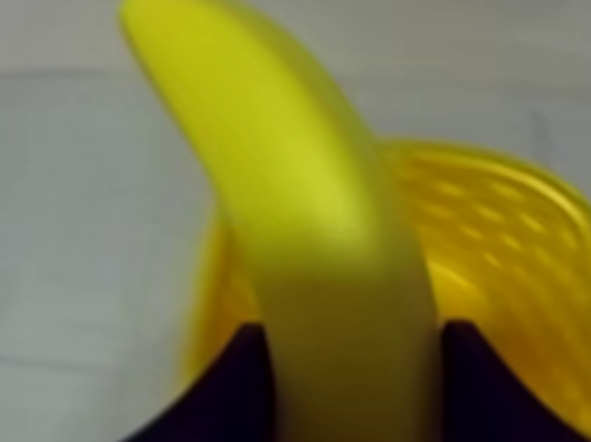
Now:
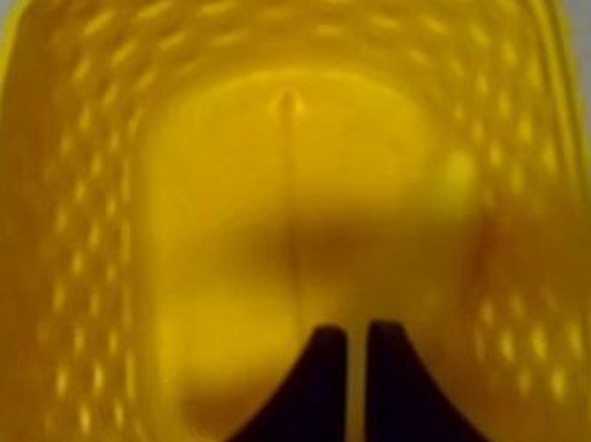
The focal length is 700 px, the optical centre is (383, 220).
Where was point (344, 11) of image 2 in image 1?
[442, 221]
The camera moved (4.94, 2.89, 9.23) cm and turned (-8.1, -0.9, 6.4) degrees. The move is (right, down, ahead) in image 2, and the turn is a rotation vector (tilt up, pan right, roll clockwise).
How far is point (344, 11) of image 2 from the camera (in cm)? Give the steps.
Match in image 1: (442, 221)
Lens distortion: too large to triangulate
Depth ≈ 27.1 cm
